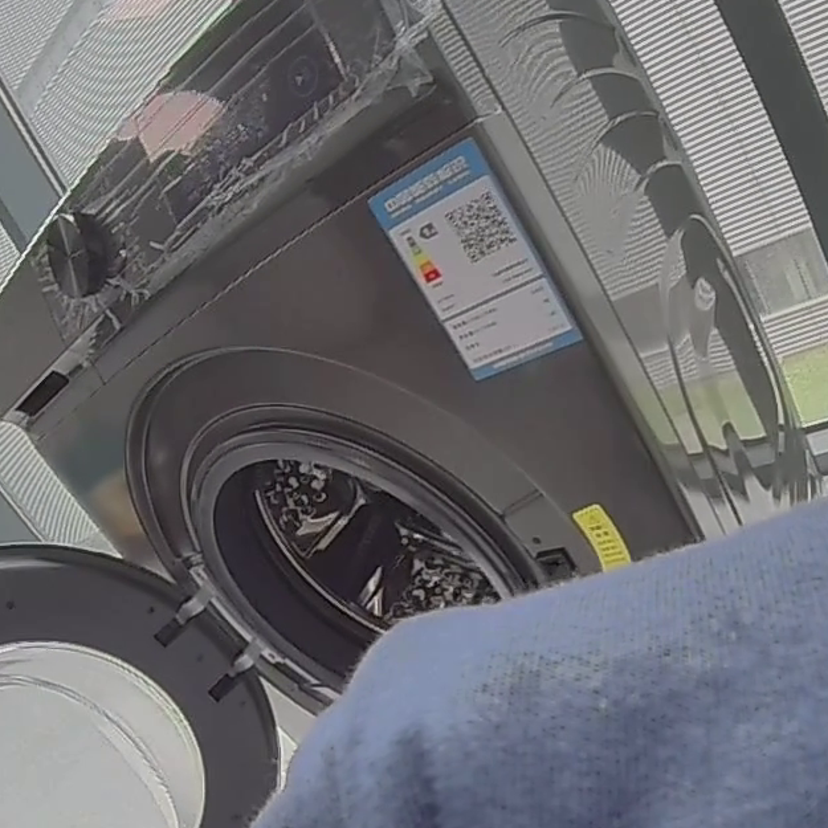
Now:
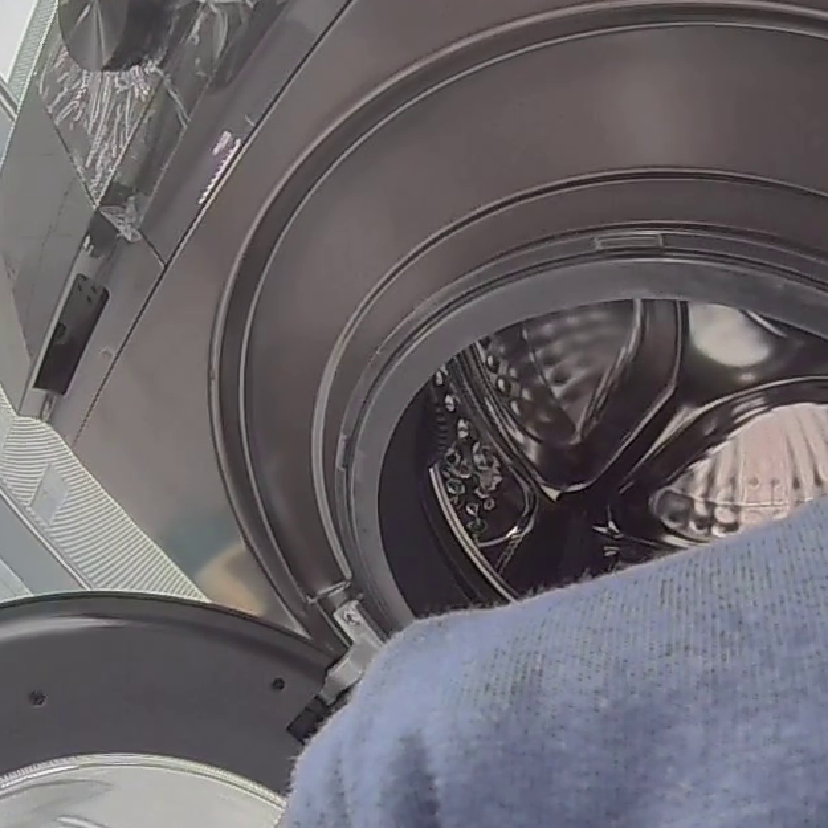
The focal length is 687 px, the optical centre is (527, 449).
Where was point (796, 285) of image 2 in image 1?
[395, 476]
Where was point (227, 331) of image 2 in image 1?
[137, 420]
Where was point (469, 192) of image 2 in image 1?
[253, 399]
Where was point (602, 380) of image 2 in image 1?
hidden
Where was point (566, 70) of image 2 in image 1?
[289, 368]
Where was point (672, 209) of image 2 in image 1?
[338, 431]
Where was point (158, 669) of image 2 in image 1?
[83, 594]
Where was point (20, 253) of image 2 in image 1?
[13, 340]
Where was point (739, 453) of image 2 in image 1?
hidden
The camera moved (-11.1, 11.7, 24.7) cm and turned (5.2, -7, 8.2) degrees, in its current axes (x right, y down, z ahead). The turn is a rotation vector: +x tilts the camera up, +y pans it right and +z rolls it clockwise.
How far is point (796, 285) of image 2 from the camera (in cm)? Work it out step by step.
Match in image 1: (395, 476)
Lens distortion: too large to triangulate
Estimated depth ≈ 19.6 cm
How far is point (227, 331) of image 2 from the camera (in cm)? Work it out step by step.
Match in image 1: (137, 420)
Lens distortion: too large to triangulate
Estimated depth ≈ 29.0 cm
